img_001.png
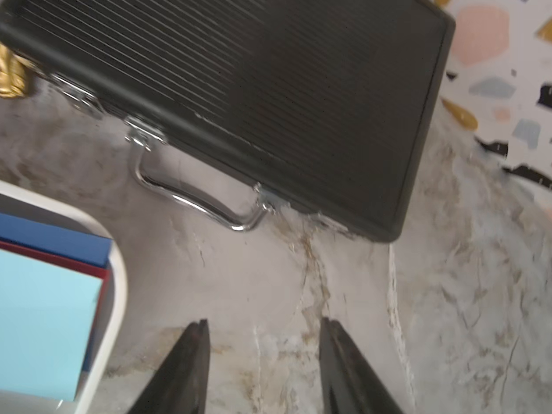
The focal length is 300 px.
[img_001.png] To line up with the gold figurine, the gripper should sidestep left.
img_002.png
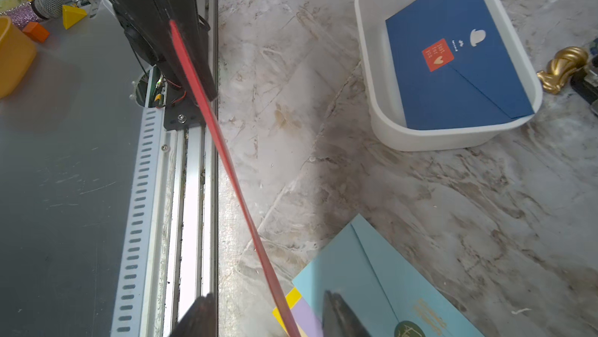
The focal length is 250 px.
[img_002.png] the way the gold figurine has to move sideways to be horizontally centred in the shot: left.
